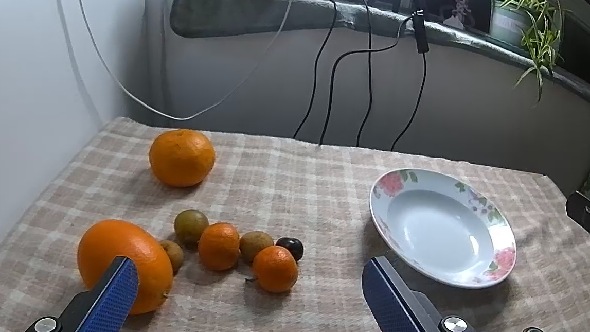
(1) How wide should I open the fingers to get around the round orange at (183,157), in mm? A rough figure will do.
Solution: around 72 millimeters
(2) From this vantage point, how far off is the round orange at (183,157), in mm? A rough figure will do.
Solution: around 322 millimeters
